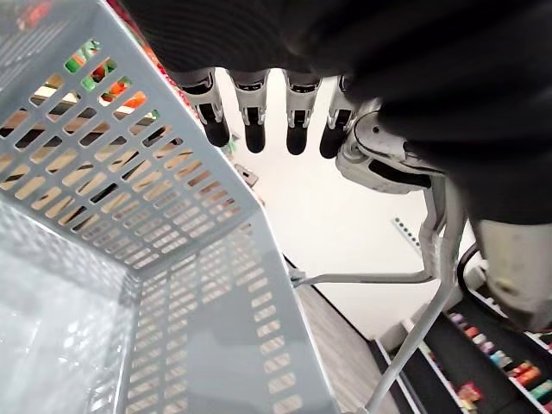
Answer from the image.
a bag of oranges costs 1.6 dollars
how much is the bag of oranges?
1.6 dollars

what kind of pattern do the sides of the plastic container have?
they have rows of rounded slots cut through them.

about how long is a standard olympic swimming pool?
50 meters

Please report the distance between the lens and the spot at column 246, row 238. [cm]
about 31.8cm

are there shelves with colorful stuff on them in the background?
yes, there are shelves with colorful items at the lower right.

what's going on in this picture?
a robot hand with dark fingertips is next to a grey plastic basket, with a pale surface and some stocked shelves behind it.

